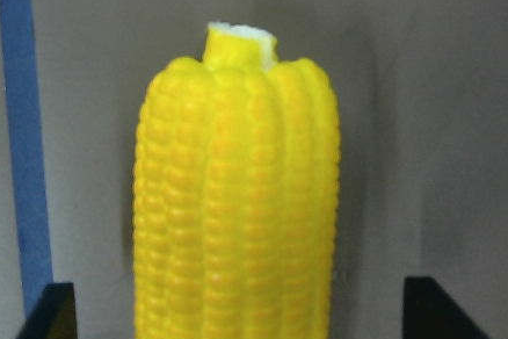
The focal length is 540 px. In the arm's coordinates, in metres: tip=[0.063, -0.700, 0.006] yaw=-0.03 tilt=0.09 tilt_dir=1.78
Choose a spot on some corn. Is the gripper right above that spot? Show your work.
Corn: at (238, 153)
Going straight down, the gripper lands at: (236, 292)
Error right in the picture: about 0.000 m
Error up in the picture: about 0.047 m
Picture right, in the arm's axes = (cos(yaw), sin(yaw)) = (cos(-0.03), sin(-0.03)) = (1.000, -0.030)
Picture up, in the arm's axes = (-sin(yaw), cos(yaw)) = (0.030, 1.000)
Move = error right * picture right + error up * picture up = 0.000 * (1.000, -0.030) + 0.047 * (0.030, 1.000) = (0.001, 0.047) m
Target = tip + move = (0.063, -0.700) + (0.001, 0.047) = (0.064, -0.653) m
Distance to move = sqrt(0.001^2 + 0.047^2) = 0.047 m
Lined up (within 0.02 m)? 0.047 >= 0.02, so no
